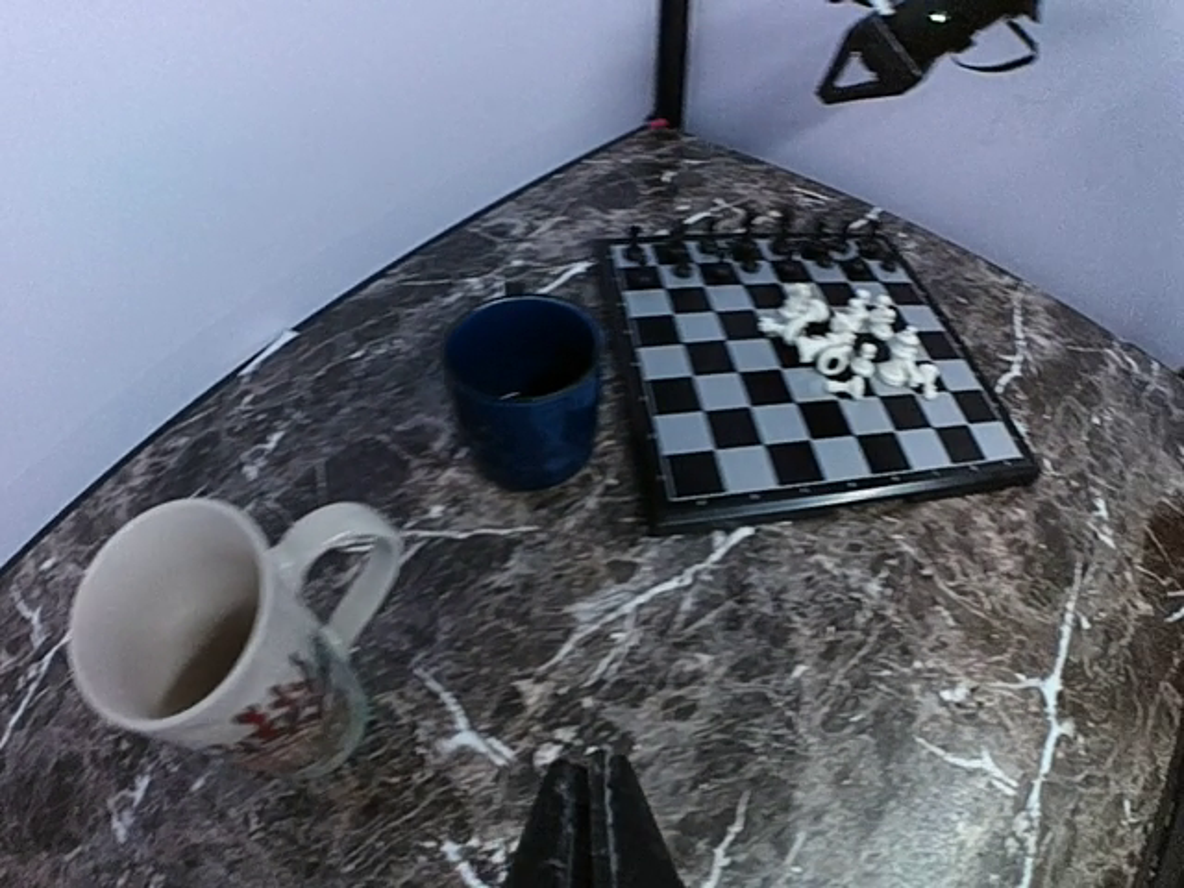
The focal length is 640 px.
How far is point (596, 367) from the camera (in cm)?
33.1
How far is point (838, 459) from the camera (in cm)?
37.0
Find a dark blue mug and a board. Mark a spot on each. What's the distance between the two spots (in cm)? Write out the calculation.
Dark blue mug: at (520, 356), depth: about 39.0 cm
Board: at (742, 435), depth: about 38.5 cm
Gap in the image plane: about 14.6 cm
Depth gap = 39.0 - 38.5 = 0.5 cm
Distance = sqrt(gap in the image plane^2 + depth gap^2) = sqrt(14.6^2 + 0.5^2) = 14.6 cm
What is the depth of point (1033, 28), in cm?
40.9
